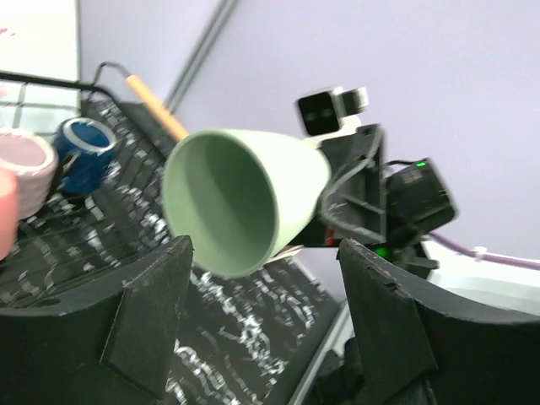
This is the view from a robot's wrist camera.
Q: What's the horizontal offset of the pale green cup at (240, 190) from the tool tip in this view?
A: Left by 1.8 cm.
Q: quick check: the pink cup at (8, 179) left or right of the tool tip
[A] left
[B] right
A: A
